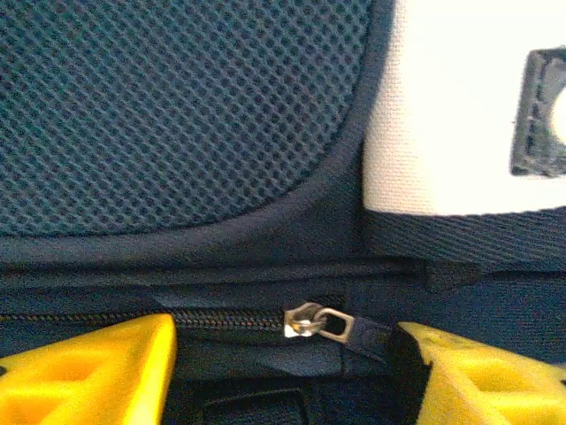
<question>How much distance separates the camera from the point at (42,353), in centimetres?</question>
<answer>Approximately 7.5 centimetres.</answer>
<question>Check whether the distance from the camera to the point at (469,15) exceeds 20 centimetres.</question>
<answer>no</answer>
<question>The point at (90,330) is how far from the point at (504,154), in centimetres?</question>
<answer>They're about 11.5 centimetres apart.</answer>
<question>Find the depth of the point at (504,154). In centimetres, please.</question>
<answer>7.6 centimetres, roughly.</answer>
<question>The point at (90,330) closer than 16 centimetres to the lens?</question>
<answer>yes</answer>
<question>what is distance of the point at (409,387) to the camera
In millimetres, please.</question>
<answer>Somewhere near 82 millimetres.</answer>
